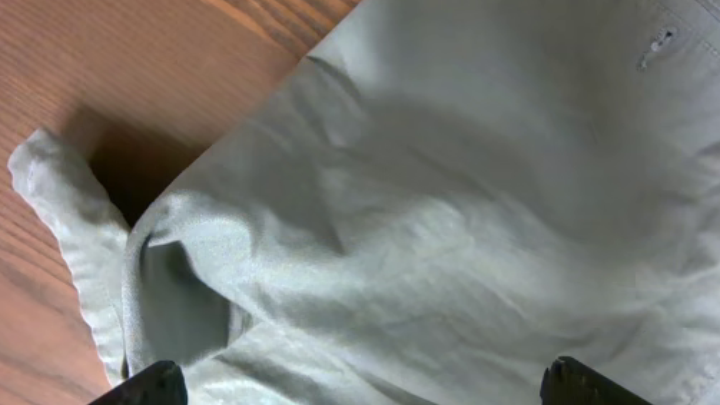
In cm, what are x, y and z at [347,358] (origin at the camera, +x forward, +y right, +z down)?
(25.5, -0.7, 8.7)

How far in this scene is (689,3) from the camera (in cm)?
22.4

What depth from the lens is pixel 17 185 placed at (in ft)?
0.748

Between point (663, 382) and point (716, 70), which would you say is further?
point (663, 382)

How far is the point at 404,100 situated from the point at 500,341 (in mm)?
142

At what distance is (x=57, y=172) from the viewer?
0.223 meters

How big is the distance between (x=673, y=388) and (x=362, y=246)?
0.195 meters

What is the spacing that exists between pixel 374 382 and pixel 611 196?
16.4 cm

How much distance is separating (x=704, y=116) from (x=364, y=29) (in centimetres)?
17.6

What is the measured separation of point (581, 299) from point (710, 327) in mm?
73

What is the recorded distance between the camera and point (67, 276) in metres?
0.266

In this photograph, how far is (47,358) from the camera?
0.905 feet

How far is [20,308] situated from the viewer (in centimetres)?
27.1

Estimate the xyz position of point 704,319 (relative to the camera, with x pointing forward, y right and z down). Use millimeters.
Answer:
(248, 188, 64)

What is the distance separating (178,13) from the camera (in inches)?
9.42

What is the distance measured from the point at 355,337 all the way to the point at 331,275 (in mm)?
39

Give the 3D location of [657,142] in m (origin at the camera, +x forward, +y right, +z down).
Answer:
(0.235, 0.152, -0.031)

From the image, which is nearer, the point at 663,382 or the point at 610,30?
the point at 610,30

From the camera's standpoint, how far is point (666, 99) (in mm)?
232

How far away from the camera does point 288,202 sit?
231 mm

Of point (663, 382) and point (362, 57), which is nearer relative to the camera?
point (362, 57)
